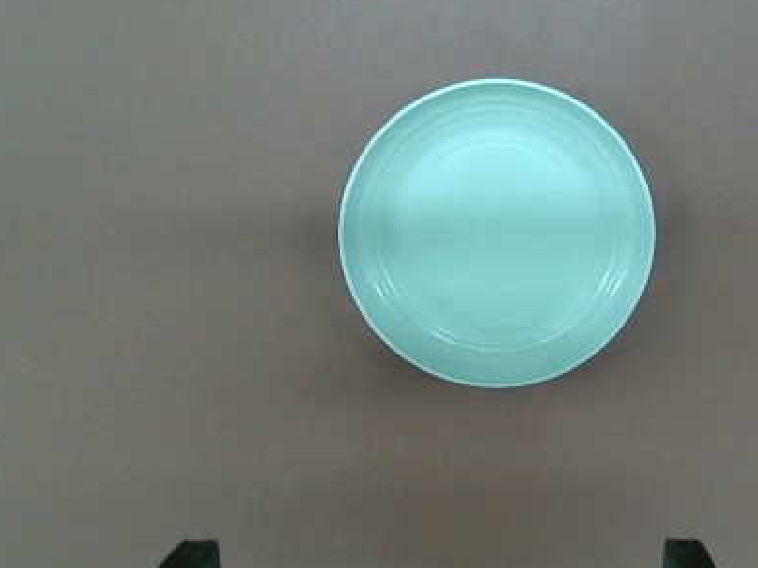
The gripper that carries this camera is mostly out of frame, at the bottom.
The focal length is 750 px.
Say how the jaws should travel, in their own frame, to arrive at the green plate @ x=497, y=232. Roughly is fine. Use a full sentence.
To land the fingertips on the green plate @ x=497, y=232, translate the gripper 1 centimetre right, 6 centimetres up and 33 centimetres forward.

